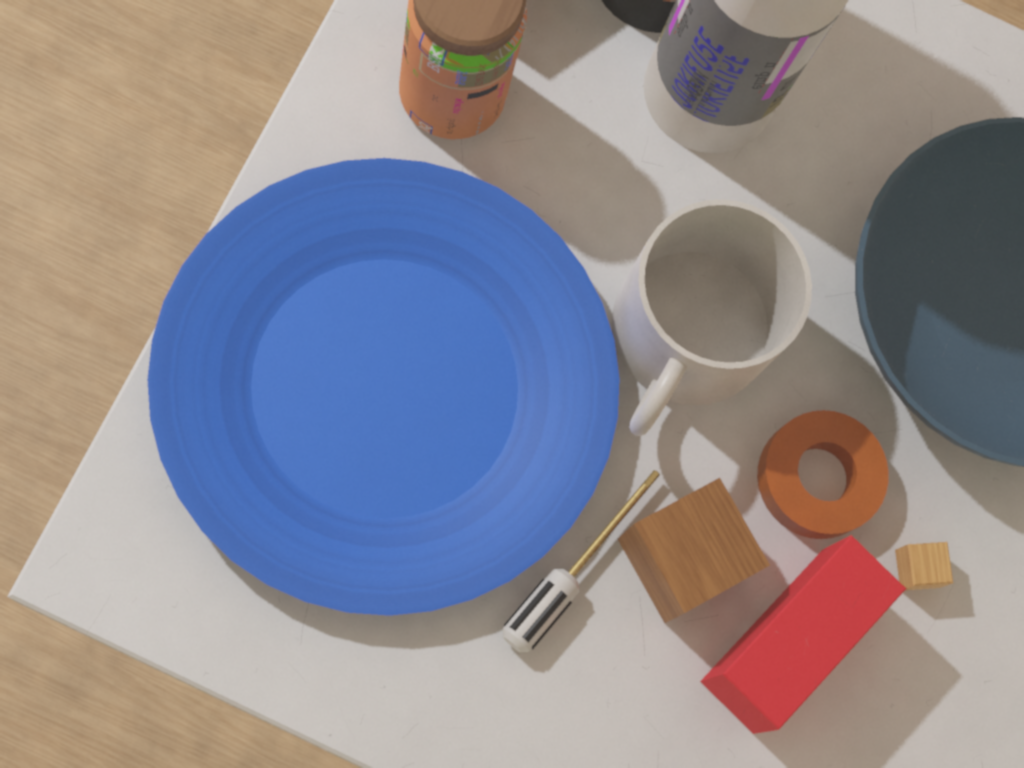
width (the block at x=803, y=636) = 4.7 centimeters
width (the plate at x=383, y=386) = 24.3 centimeters
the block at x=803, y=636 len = 10.7 centimeters
